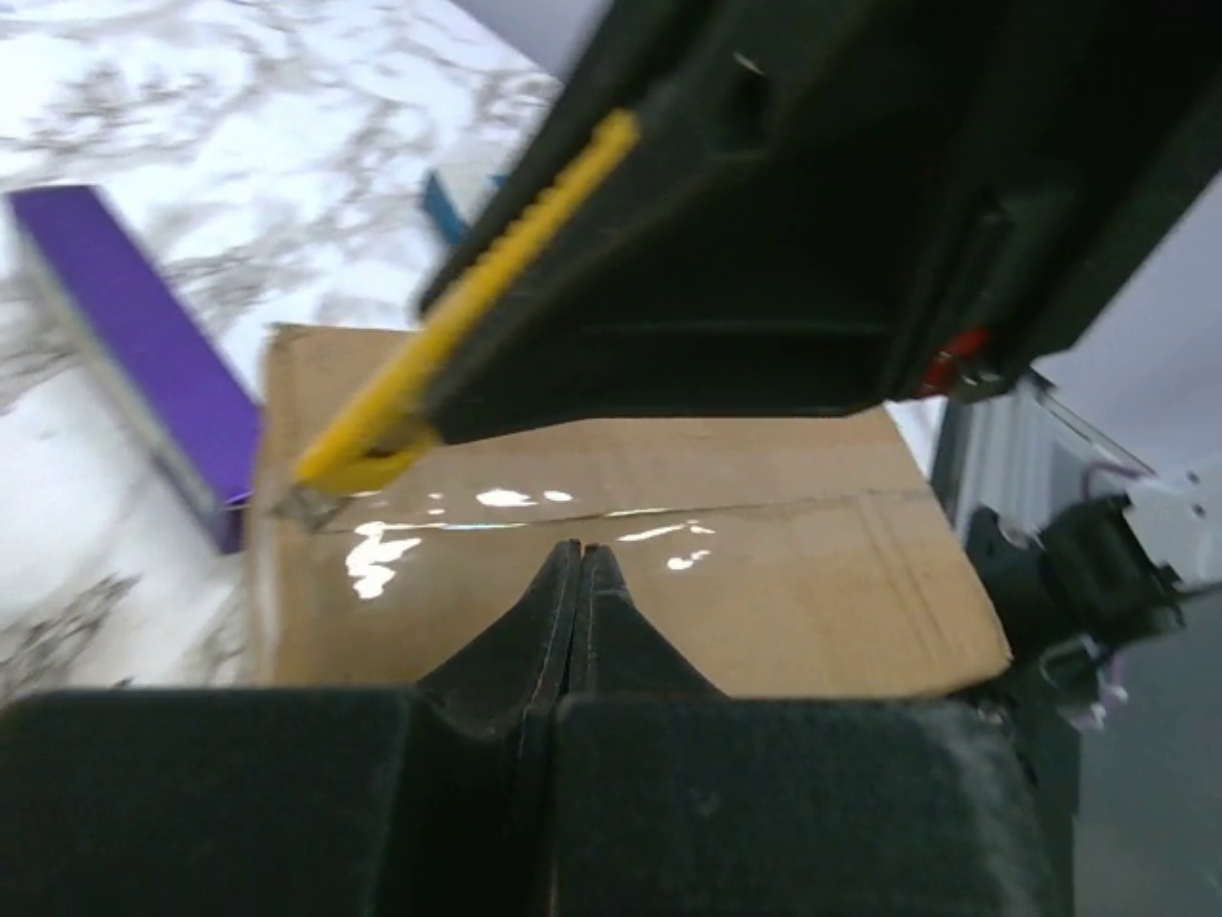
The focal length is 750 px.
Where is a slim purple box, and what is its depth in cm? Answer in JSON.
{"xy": [86, 272], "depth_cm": 33.8}
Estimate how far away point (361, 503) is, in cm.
18.9
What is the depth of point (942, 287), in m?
0.10
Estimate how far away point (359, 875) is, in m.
0.03
